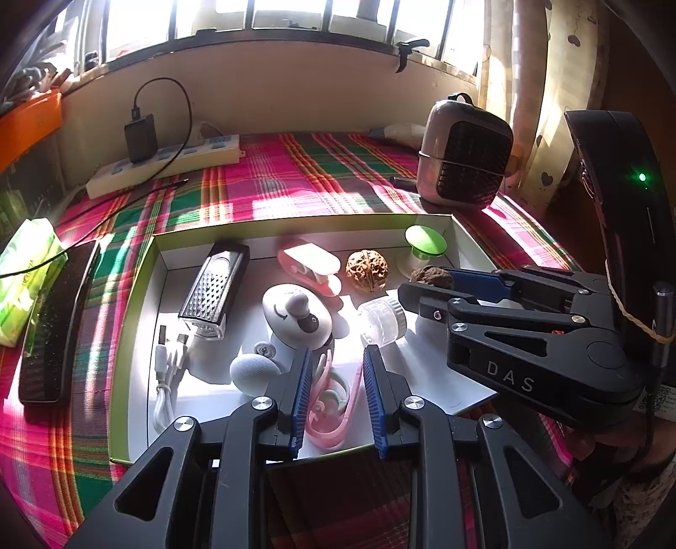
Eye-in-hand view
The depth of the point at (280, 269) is 18.6 cm.
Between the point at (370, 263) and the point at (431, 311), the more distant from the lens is the point at (370, 263).
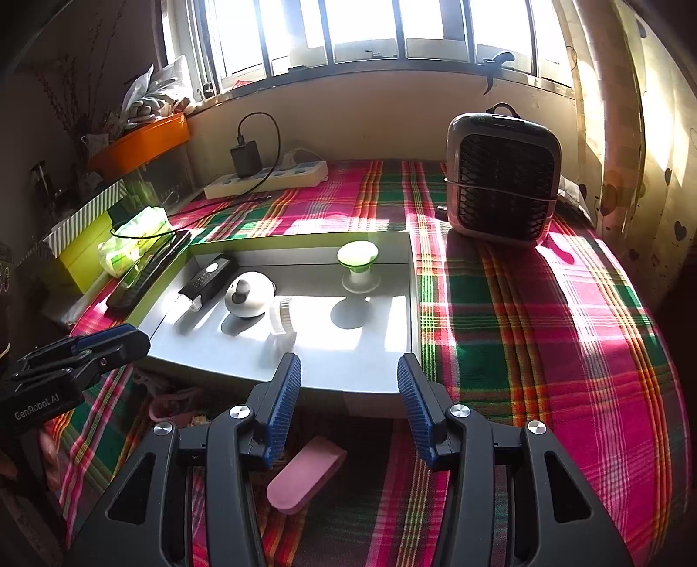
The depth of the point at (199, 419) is 12.8 cm.
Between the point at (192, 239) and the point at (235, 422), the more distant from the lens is the point at (192, 239).
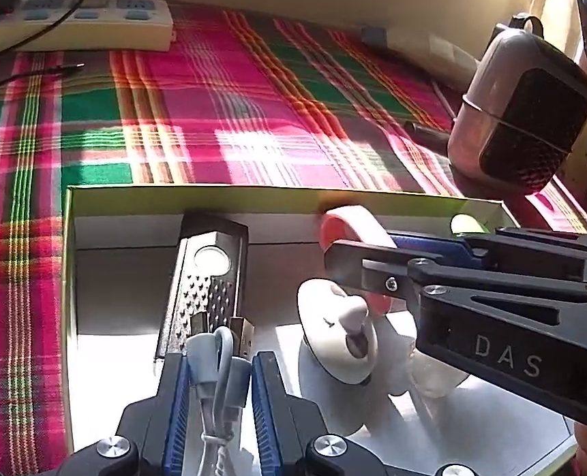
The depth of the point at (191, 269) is 14.5 cm.
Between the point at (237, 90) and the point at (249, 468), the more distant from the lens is the point at (237, 90).
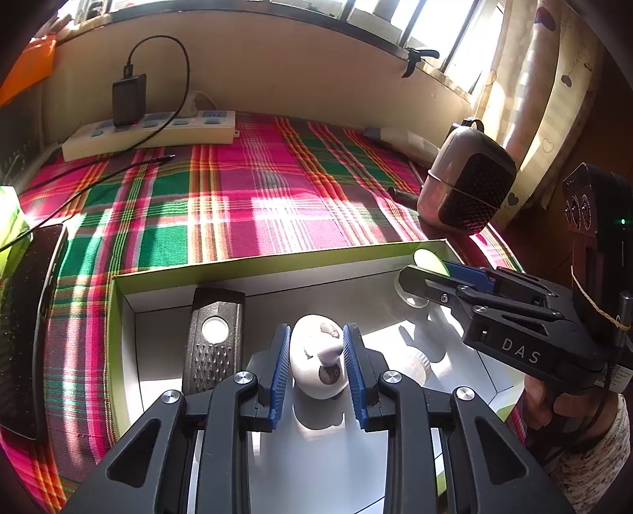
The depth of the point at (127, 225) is 14.7 cm.
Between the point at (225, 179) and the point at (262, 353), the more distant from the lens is the point at (225, 179).
